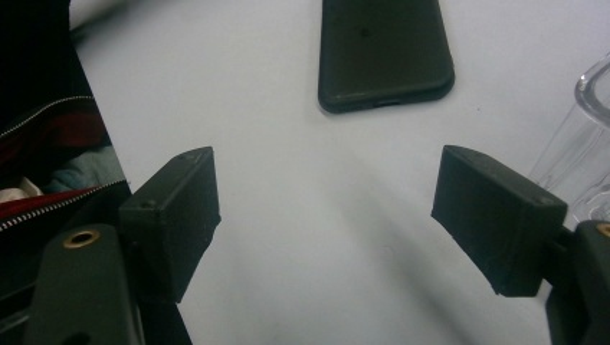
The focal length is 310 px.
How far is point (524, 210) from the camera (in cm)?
6.8
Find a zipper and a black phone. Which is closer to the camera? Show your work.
Zipper: pixel (41, 212), depth ≈ 22.0 cm
Black phone: pixel (386, 62), depth ≈ 18.4 cm
Comparison: 18.4 < 22.0
Closer: black phone
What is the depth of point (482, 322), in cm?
12.1
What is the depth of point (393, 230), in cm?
14.8
